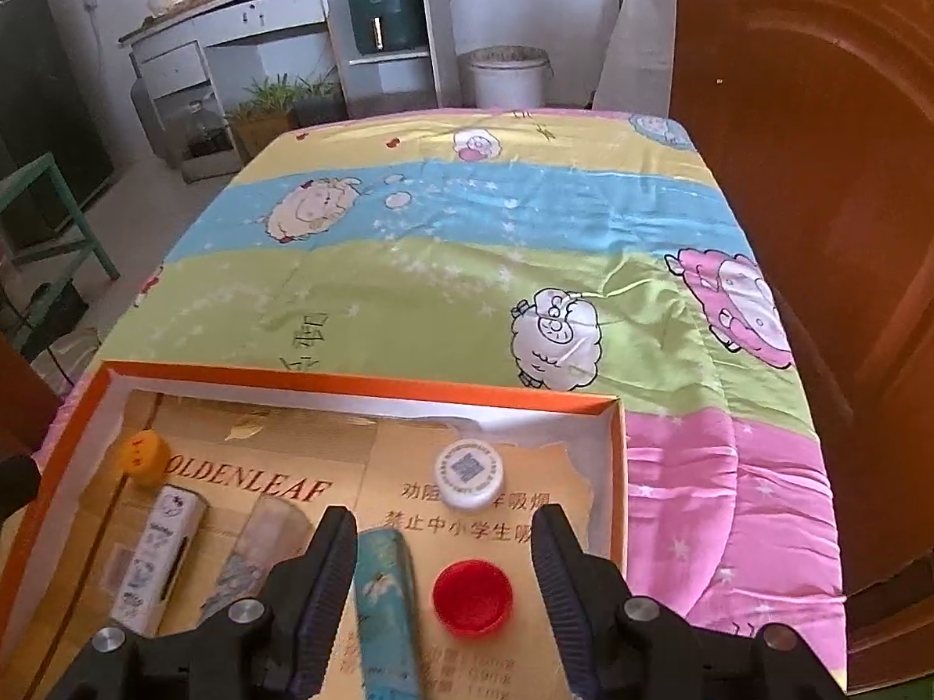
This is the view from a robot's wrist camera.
Q1. Does dragging the orange-rimmed shallow box at (618, 489) rightward take it away from the middle of the image?
A1. Yes

Q2. To have a horizontal scan of the image reach the yellow cap at (142, 460) before the white cap at (470, 471), should it begin at the left or right edge?
A2. Left

